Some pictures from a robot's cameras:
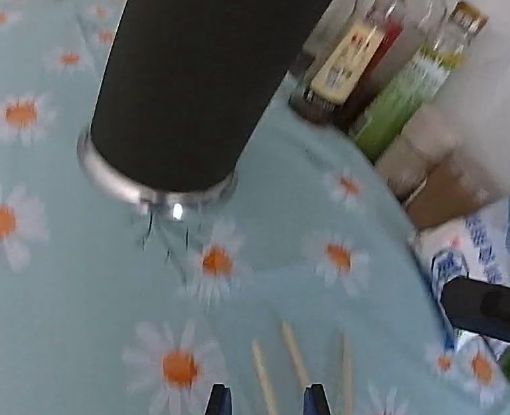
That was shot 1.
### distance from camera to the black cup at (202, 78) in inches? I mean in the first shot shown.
Approximately 8.1 inches

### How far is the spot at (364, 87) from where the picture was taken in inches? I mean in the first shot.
Approximately 17.1 inches

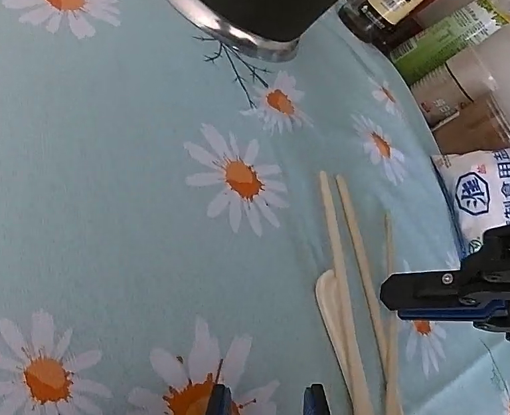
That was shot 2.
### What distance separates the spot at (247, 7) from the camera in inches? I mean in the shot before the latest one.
Approximately 7.1 inches

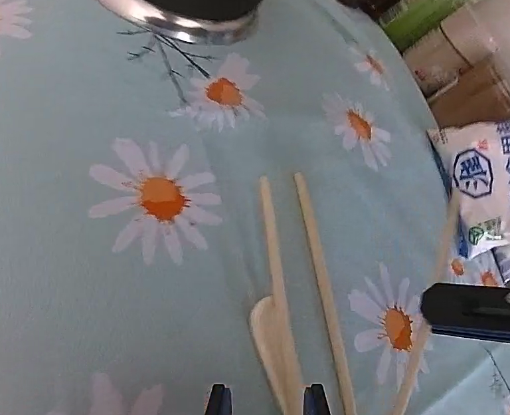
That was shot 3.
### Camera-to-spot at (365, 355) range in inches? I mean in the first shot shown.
Approximately 9.8 inches

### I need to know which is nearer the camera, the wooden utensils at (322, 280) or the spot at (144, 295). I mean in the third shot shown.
The spot at (144, 295)

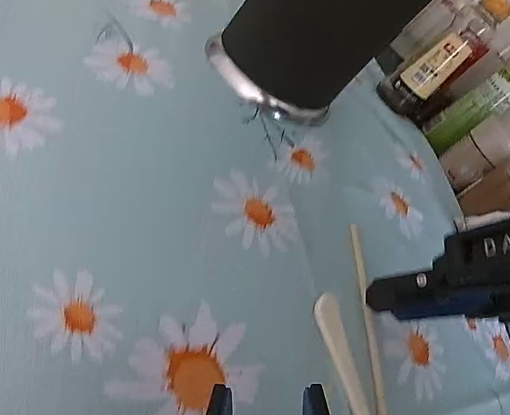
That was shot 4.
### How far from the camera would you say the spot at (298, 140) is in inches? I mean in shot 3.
Approximately 8.6 inches

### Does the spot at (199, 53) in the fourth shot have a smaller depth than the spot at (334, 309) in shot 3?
No

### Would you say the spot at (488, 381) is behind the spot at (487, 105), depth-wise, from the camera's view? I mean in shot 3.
No

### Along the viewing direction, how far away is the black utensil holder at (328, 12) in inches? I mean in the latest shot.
Approximately 9.9 inches

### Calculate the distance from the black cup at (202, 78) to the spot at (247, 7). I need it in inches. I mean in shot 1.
Approximately 1.8 inches

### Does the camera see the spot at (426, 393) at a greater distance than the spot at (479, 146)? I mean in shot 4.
No

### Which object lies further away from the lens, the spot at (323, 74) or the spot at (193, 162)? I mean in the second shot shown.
The spot at (323, 74)

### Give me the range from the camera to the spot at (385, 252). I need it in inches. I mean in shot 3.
Approximately 8.6 inches

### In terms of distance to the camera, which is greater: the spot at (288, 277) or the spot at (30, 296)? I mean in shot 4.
The spot at (288, 277)

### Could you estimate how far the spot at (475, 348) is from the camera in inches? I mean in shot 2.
Approximately 10.1 inches

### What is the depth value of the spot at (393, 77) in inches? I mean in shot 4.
Approximately 18.2 inches

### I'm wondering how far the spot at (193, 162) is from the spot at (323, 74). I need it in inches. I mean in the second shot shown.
Approximately 6.8 inches

